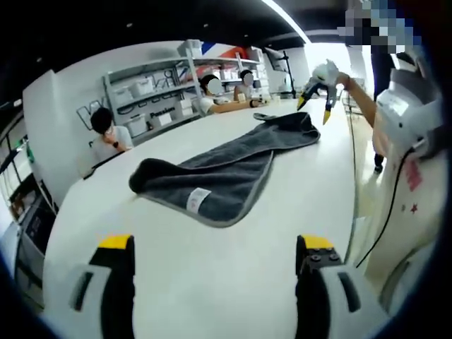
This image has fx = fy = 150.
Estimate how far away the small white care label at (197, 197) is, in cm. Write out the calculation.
True size: about 4.9 cm
Edges: (189, 211), (203, 189)
Size in the image = sqrt((203 - 189)^2 + (211 - 189)^2) = 26 px
Depth = focal length * true size / size in the image = 150 * 4.9 / 26 = 28.3 cm
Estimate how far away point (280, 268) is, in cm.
13.5
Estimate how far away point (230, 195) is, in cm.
25.7
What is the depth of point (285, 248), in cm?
15.5
